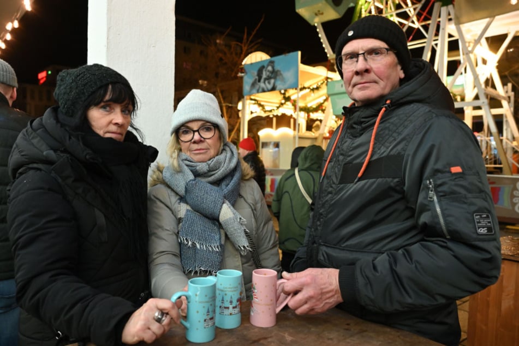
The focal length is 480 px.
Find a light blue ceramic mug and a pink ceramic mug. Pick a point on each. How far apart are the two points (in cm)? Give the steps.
Light blue ceramic mug: pixel (199, 309), depth ≈ 110.8 cm
Pink ceramic mug: pixel (266, 297), depth ≈ 118.6 cm
Gap across the image ≈ 15.5 cm
Depth gap = 118.6 - 110.8 = 7.8 cm
Distance = √(gap across the image² + depth gap²) = √(15.5² + 7.8²) = 17.4 cm
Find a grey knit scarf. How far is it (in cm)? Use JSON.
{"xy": [207, 209], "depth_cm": 154.2}
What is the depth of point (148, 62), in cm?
186.9
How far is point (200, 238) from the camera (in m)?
1.516
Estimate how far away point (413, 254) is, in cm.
114.6
